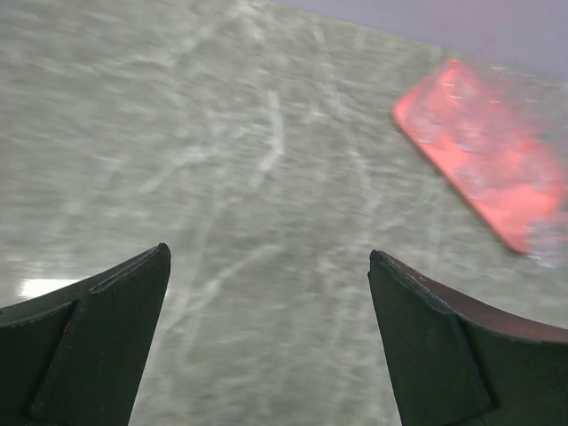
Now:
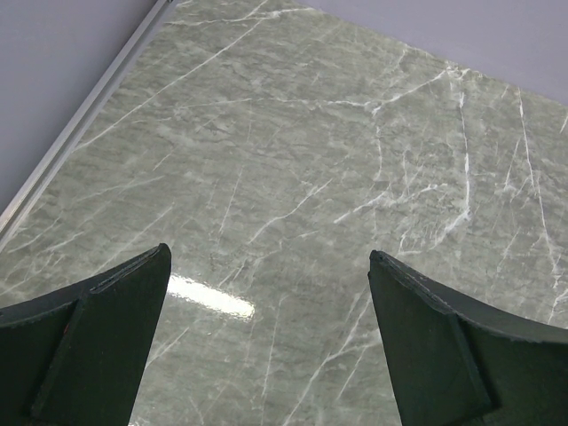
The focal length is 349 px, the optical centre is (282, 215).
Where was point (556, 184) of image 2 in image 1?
[358, 102]
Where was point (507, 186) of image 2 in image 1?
[314, 114]
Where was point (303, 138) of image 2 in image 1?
[92, 109]
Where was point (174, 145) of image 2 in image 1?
out of view
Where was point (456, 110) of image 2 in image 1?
[256, 47]
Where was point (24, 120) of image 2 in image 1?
out of view
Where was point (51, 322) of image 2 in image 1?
on the gripper
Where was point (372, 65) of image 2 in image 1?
[159, 13]
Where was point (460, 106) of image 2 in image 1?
[259, 42]
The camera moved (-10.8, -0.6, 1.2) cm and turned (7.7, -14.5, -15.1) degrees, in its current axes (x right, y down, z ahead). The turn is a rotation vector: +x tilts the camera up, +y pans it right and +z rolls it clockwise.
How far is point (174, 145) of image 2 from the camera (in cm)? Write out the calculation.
Same point in image 1: out of view, so can't triangulate
Estimated depth ~ 41.3 cm
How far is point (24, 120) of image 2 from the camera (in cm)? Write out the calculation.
Same point in image 1: out of view, so can't triangulate
Estimated depth ~ 37.4 cm
